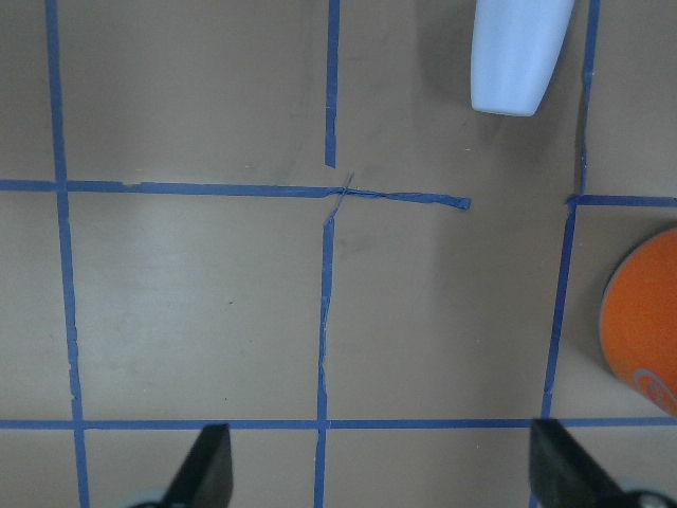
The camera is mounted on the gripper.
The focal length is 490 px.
### The spot at pixel (312, 414) and the cup @ (518, 58): which one is nearer to the camera?
cup @ (518, 58)

### Quick check: how far is the cup @ (518, 58) from the spot at pixel (201, 123), in inches? Just the number.
10.9

### How far is the spot at pixel (190, 248) away from the spot at pixel (312, 414), in inches? Just the number.
8.3

### Could you estimate how far the spot at pixel (399, 224) is from the camera, in inches? Just the number.
18.7

